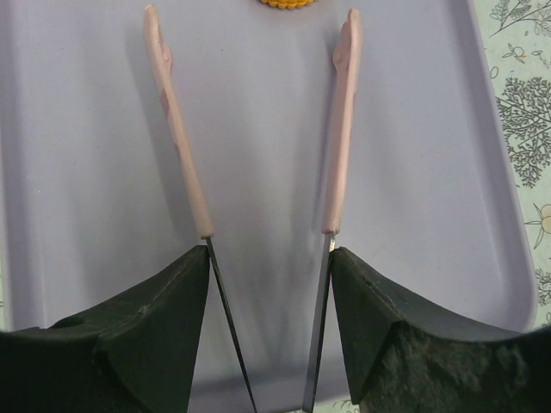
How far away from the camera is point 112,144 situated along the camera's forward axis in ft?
0.538

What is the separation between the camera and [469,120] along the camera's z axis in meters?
0.187

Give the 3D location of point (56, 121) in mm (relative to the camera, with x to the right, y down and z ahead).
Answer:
(-97, -37, 162)

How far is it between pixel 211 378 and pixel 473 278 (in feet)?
0.419

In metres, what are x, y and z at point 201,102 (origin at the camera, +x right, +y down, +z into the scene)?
(-0.034, -0.048, 0.172)

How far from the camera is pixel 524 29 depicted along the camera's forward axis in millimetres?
202

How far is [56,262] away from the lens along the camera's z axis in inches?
6.06

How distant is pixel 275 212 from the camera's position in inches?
6.64

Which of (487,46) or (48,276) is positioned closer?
(48,276)

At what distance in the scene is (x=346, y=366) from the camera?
4.71 inches

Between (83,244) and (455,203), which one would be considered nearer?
(83,244)

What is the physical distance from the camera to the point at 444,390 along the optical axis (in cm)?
5.7

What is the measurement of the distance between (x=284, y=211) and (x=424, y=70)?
10.2 cm

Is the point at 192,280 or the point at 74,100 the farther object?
the point at 74,100

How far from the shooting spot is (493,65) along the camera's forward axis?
0.197 meters

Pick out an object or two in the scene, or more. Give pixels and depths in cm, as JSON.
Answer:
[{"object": "lilac tray", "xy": [58, 172], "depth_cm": 15.9}]

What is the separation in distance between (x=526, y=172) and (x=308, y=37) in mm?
130

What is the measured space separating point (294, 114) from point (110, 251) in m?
0.103
